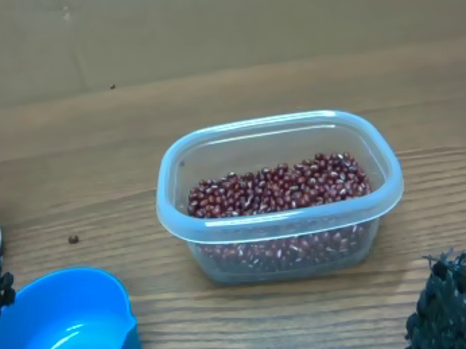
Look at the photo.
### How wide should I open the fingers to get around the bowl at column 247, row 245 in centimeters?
About 15.1 centimeters, judging by the image.

